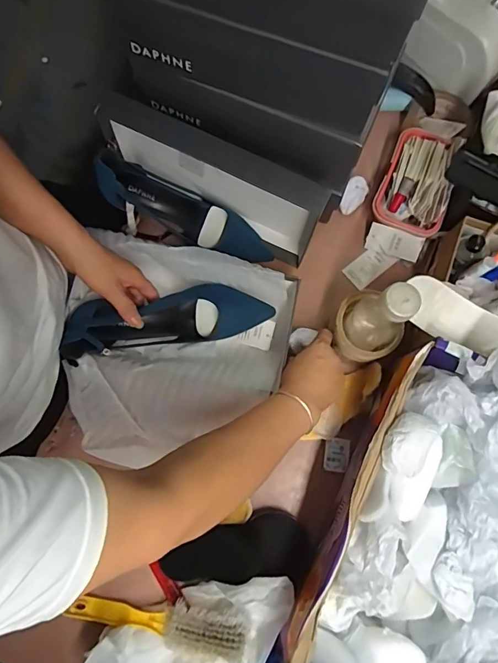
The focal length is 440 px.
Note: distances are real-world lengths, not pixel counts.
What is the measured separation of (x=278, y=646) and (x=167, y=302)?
1.436 feet

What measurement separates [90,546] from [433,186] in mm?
615

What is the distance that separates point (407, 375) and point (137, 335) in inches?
13.56

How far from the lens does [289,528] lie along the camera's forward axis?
553 millimetres

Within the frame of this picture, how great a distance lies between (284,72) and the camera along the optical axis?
451mm

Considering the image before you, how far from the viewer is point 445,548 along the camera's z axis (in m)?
0.487

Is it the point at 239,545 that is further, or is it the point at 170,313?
the point at 170,313

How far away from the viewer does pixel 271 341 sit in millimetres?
621

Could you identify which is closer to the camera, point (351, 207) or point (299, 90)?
point (299, 90)

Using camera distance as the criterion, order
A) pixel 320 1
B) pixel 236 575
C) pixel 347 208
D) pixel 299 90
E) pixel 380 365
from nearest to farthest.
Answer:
1. pixel 320 1
2. pixel 299 90
3. pixel 236 575
4. pixel 380 365
5. pixel 347 208

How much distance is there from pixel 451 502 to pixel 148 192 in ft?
1.807

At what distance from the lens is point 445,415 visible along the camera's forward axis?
1.562ft

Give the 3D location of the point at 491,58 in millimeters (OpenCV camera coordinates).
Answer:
(344, -389, 624)

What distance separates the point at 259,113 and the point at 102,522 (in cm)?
46.0

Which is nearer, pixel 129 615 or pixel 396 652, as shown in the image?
pixel 396 652

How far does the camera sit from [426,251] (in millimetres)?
646

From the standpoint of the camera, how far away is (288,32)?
1.343ft

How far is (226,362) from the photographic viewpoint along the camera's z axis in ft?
1.899

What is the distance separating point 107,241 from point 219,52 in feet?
0.832

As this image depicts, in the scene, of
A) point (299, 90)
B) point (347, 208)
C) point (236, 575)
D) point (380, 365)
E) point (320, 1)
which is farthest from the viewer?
point (347, 208)

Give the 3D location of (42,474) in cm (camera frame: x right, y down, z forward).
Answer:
(-12.6, 8.7, 26.7)

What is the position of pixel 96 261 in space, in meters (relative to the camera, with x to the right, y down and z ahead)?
(-0.176, -0.081, 0.508)

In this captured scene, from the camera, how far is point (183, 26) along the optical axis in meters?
0.441
